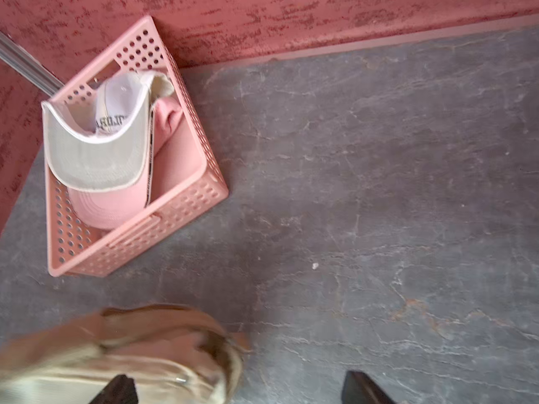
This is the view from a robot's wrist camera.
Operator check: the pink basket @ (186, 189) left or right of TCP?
left
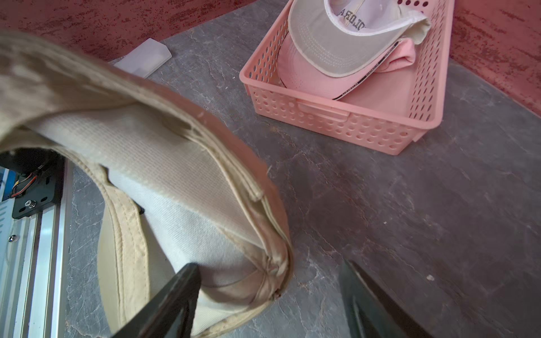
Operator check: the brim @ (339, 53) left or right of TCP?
right
